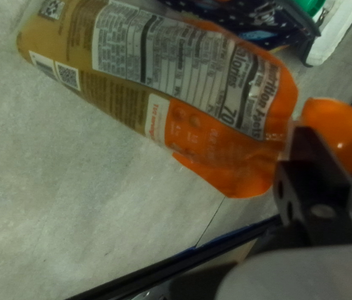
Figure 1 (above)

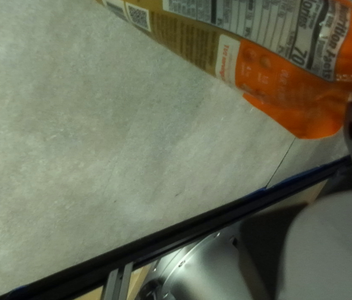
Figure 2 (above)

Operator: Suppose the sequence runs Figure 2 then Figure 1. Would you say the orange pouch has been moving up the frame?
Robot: No.
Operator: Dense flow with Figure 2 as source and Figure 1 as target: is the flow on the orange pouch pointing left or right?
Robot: Left.
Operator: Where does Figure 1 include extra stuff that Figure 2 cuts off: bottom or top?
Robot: Top.
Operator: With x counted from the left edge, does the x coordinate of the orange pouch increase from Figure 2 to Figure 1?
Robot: No.
